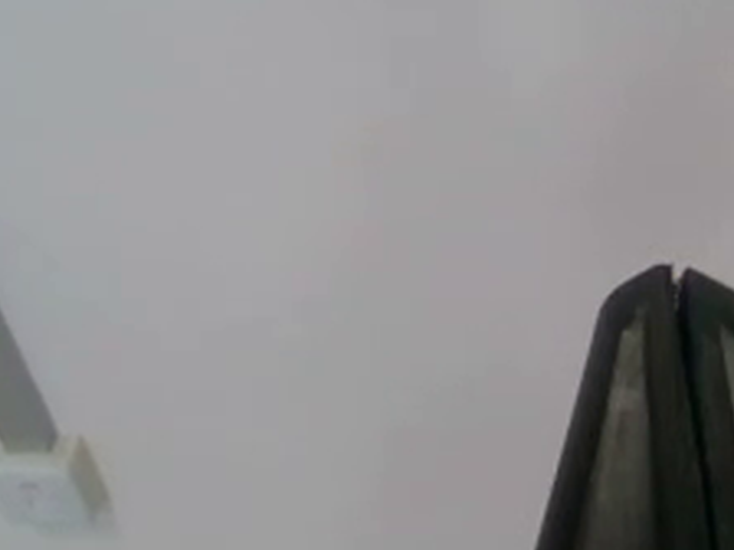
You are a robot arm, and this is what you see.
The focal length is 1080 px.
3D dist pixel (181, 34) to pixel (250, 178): 10 cm.
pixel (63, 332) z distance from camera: 87 cm.
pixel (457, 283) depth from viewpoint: 79 cm.
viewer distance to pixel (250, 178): 76 cm.
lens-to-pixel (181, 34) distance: 71 cm.
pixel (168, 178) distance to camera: 77 cm.
